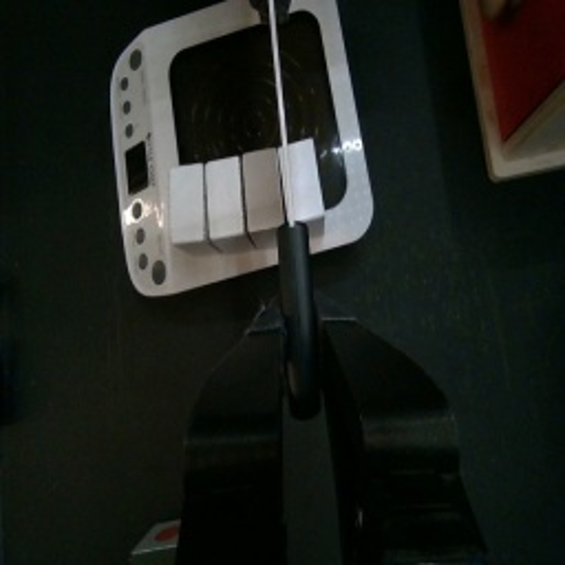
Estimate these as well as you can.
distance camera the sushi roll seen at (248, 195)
19.9 centimeters
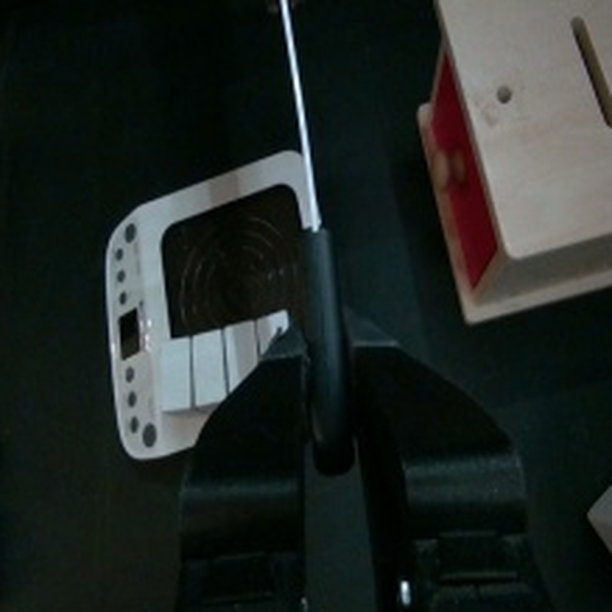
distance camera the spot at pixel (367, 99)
39.9 centimeters
